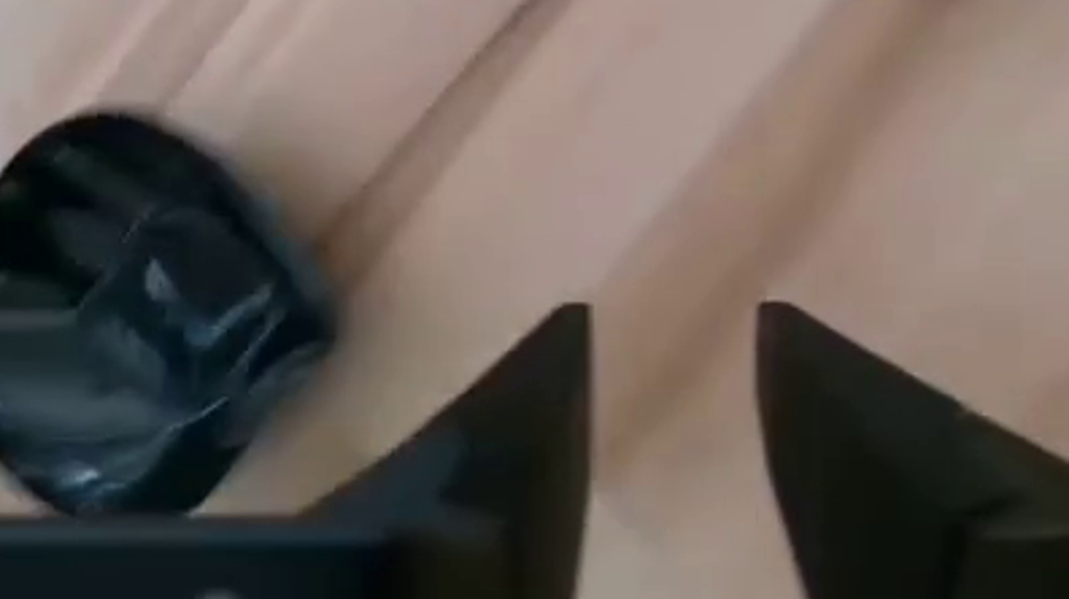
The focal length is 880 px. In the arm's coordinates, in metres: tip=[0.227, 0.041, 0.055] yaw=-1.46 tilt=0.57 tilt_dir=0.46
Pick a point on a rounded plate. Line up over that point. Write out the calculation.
Rounded plate: pixel (122, 311)
Where the gripper would land: (727, 354)
Offset right in the image ≈ -0.131 m
Offset up in the image ≈ 0.010 m
Image right, in the arm's axes = (cos(yaw), sin(yaw)) = (cos(-1.46), sin(-1.46)) = (0.111, -0.994)
Image up, in the arm's axes = (-sin(yaw), cos(yaw)) = (0.994, 0.111)
Move = offset right * image right + offset up * image up = -0.131 * (0.111, -0.994) + 0.010 * (0.994, 0.111) = (-0.005, 0.131) m
Target = tip + move = (0.227, 0.041) + (-0.005, 0.131) = (0.222, 0.172) m
Distance to move = sqrt((-0.005)^2 + 0.131^2) = 0.131 m
Lined up already (within 0.02 m)? 0.131 >= 0.02, so no
